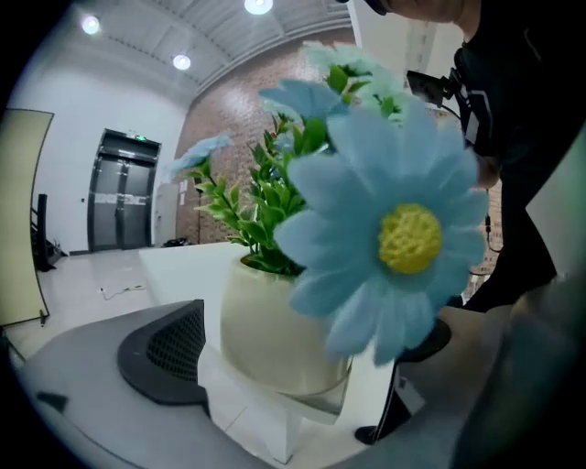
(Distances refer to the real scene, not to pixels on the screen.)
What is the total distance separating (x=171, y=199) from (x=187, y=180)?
2.361 ft

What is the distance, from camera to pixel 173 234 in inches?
120.28

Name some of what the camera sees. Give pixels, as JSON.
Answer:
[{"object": "flower pot", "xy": [275, 330]}]

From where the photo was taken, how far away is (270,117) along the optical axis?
185.6 centimetres

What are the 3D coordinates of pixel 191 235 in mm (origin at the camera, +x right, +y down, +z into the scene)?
(-2408, 62, 2758)

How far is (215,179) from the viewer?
237.7 cm

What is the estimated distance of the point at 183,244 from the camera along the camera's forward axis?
258.7cm

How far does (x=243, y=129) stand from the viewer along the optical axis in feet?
6.848

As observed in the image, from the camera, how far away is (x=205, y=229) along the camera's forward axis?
252.2cm

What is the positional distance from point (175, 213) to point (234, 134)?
2.671 metres

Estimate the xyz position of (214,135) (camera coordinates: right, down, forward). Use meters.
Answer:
(-1.796, -2.158, 2.416)

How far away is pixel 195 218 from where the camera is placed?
268.3 centimetres

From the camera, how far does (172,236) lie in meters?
3.037
